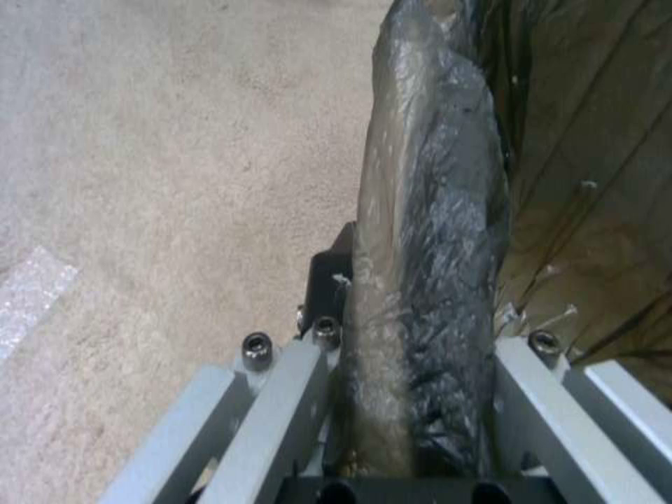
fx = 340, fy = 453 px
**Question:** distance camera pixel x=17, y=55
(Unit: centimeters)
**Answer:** 32.2 cm

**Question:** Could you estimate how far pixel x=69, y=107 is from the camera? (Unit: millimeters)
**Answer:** 312 mm

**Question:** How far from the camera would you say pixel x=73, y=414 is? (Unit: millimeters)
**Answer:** 243 mm

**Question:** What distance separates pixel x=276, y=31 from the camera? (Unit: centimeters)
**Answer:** 36.0 cm

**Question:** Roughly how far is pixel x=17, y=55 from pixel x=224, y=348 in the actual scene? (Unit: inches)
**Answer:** 11.5 in

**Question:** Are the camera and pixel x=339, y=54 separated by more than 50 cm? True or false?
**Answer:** false

